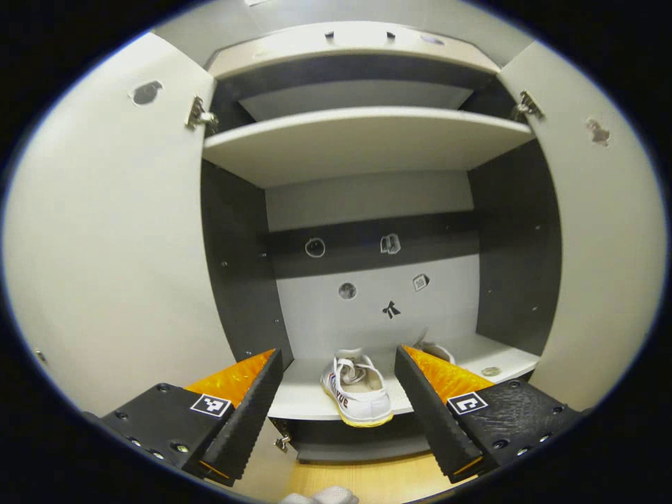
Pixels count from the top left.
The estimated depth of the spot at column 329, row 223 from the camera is 45.1 centimetres.
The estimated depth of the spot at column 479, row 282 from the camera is 44.7 centimetres.
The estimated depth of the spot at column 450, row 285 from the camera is 45.3 centimetres.
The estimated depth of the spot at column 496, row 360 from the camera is 28.2 centimetres.
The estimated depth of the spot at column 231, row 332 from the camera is 25.0 centimetres.
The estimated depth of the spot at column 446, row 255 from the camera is 44.8 centimetres.
